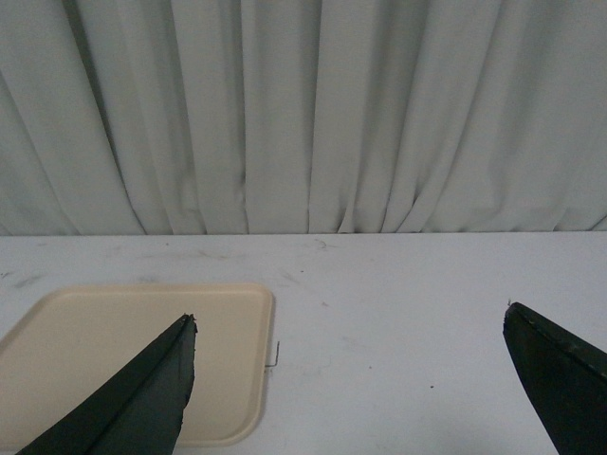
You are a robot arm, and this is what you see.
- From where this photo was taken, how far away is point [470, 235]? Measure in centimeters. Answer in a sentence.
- The scene depth at point [470, 235] is 63.3 centimeters.
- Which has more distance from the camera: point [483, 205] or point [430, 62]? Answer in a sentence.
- As for point [430, 62] and point [483, 205], the farther away is point [483, 205].
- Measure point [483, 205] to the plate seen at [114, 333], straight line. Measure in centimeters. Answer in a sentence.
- distance from point [483, 205] to the plate seen at [114, 333] is roughly 55.5 centimeters
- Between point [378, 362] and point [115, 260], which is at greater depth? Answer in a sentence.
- When point [378, 362] and point [115, 260] are compared by camera distance, the farther is point [115, 260].
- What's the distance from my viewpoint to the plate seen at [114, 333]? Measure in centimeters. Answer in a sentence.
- The camera sees the plate seen at [114, 333] at a depth of 44.8 centimeters.
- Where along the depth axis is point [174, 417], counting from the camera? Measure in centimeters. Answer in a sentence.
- The image puts point [174, 417] at a depth of 8.8 centimeters.
